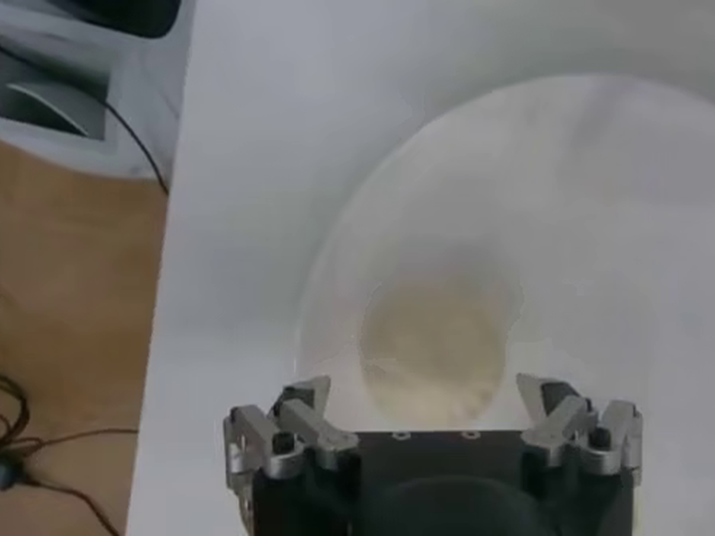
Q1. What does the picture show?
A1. A robot gripper with open metal jaws is over a white surface, facing a pale, round, bun-like item on a large whitish disc, with a brown floor and dark cables to the left.

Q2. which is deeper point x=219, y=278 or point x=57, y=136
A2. point x=57, y=136

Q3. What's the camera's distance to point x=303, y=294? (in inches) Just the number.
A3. 10.7

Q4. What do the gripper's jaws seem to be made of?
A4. They seem to be made of silvery metal.

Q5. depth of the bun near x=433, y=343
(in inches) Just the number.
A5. 10.4

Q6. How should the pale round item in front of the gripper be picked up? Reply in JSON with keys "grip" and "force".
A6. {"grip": "close the jaws on opposite sides", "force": "gentle"}

